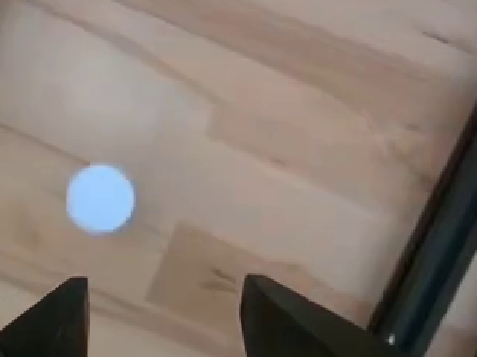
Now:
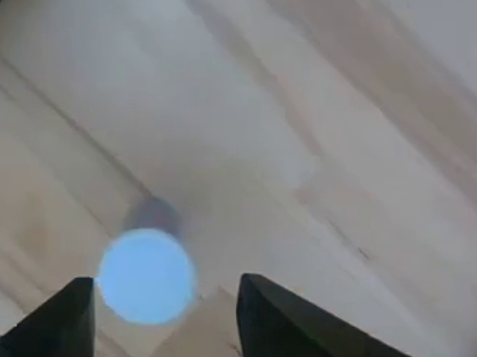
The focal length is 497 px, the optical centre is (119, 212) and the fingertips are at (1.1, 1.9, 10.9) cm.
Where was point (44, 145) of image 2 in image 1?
[15, 161]
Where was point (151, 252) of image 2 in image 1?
[105, 183]
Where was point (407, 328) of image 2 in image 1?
[332, 205]
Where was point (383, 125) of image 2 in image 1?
[254, 67]
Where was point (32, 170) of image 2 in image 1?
[11, 182]
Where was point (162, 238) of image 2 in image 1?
[110, 172]
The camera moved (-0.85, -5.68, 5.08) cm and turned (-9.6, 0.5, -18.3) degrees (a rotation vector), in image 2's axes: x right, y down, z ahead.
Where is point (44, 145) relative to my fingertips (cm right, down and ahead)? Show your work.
Same point in image 1: (15, 161)
Lens distortion: small
Without the rotation = (15, 161) rotated by (9.6, -0.5, 18.3) degrees = (42, 43)
Disparity in y = 43 − 145 = -102 px
Pixels from centre = 43 − 212 = -169 px
Depth = (focal length × move down − pixels from centre × move ahead) ÷ disparity = (497 × (-5.68) − (-169) × 5.08) ÷ (-102) = (-2822.96 − (-858.52)) ÷ (-102) = -1964.44 ÷ (-102) = 19.3 cm
Right of the camera = (x − centre x) × depth ÷ focal length = (44 − 119) × 19.3 ÷ 497 = -2.9 cm
Down from the camera = (y − centre y) × depth ÷ focal length = (145 − 212) × 19.3 ÷ 497 = -2.6 cm
From the fingertips = (right, down, depth) − fingertips = (-2.9, -2.6, 19.3) − (1.1, 1.9, 10.9) = (-4.0, -4.5, 8.4) cm
Between the fingers? no
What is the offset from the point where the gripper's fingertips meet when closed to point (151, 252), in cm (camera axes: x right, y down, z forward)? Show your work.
Same point in image 1: (105, 183)
Lens distortion: small
Without the rotation = (105, 183) rotated by (9.6, -0.5, 18.3) degrees = (124, 95)
Disparity in y = 95 − 252 = -157 px
Pixels from centre = 95 − 212 = -117 px
Depth = (focal length × move down − pixels from centre × move ahead) ÷ disparity = (497 × (-5.68) − (-117) × 5.08) ÷ (-157) = (-2822.96 − (-594.36)) ÷ (-157) = -2228.6 ÷ (-157) = 14.2 cm
Right of the camera = (x − centre x) × depth ÷ focal length = (151 − 119) × 14.2 ÷ 497 = 0.9 cm
Down from the camera = (y − centre y) × depth ÷ focal length = (252 − 212) × 14.2 ÷ 497 = 1.1 cm
From the fingertips = (right, down, depth) − fingertips = (0.9, 1.1, 14.2) − (1.1, 1.9, 10.9) = (-0.2, -0.8, 3.3) cm
Between the fingers? no
